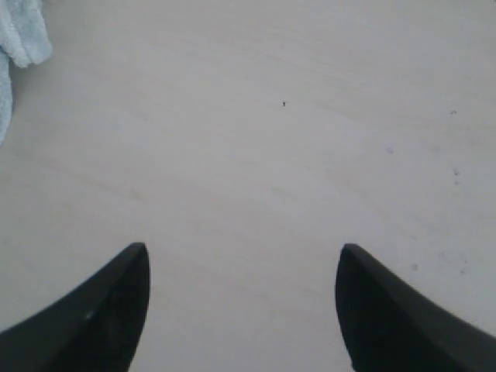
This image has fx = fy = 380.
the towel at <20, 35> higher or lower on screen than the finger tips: Higher.
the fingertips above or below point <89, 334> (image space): Above.
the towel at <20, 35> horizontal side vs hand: Left.
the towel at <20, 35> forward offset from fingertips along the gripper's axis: 19.3 cm.
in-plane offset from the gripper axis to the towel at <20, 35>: Left: 16.0 cm / up: 6.6 cm.
